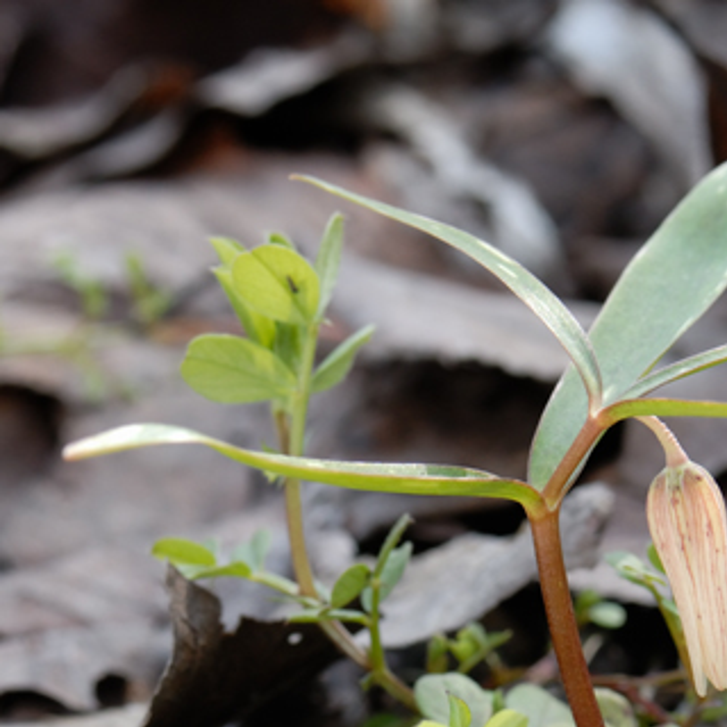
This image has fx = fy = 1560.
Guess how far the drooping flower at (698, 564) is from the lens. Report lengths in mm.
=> About 150mm
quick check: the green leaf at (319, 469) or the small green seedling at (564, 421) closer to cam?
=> The green leaf
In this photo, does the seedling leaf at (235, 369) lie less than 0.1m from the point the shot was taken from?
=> No
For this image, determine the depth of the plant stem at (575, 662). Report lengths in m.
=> About 0.149m
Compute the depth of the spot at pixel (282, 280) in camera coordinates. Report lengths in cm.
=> About 15.7cm
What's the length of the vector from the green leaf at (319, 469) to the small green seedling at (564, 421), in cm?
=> About 3.0cm
